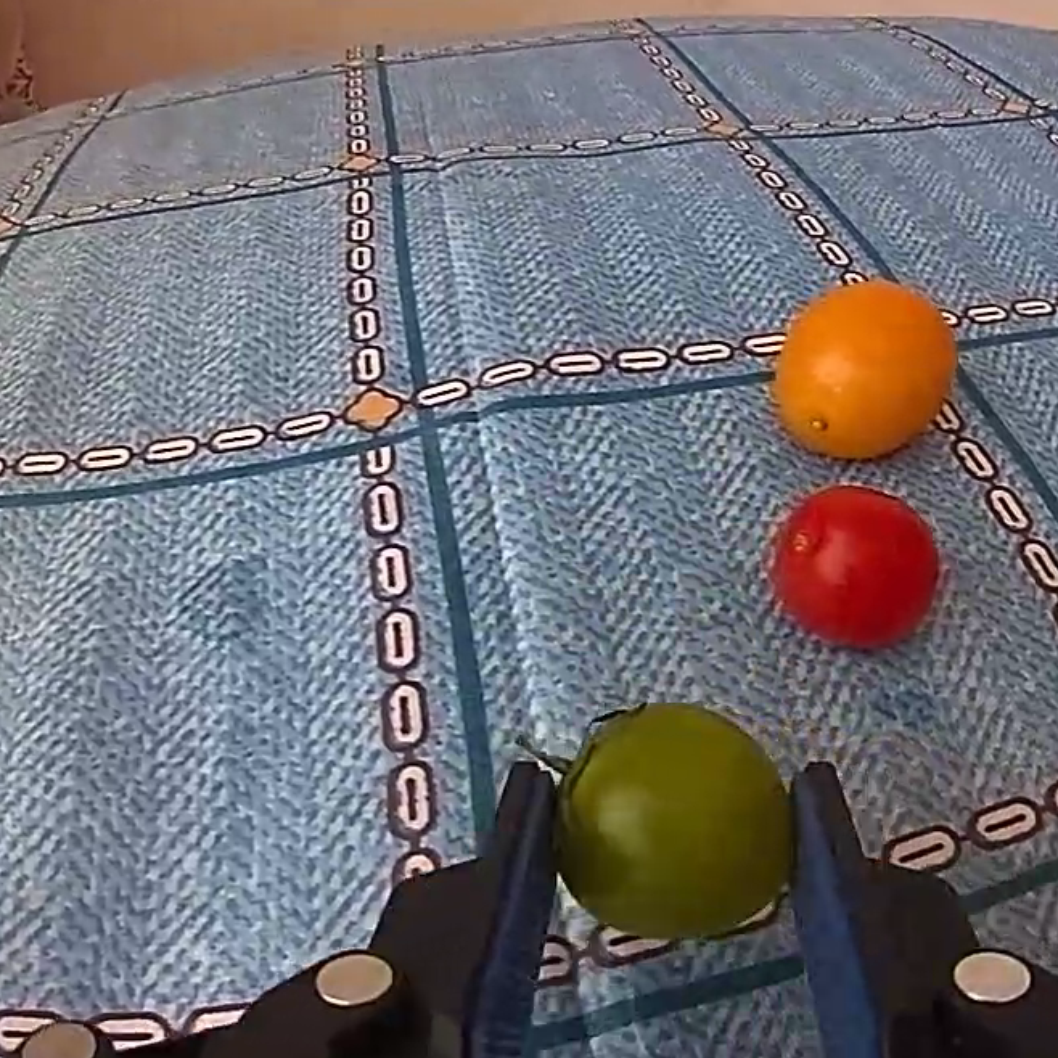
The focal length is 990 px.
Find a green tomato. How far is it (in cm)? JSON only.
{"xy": [672, 822], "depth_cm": 11.0}
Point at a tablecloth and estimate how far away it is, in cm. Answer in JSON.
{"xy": [114, 396], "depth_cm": 20.9}
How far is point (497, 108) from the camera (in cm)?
33.7
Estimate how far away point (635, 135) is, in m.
0.320
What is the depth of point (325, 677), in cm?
16.4
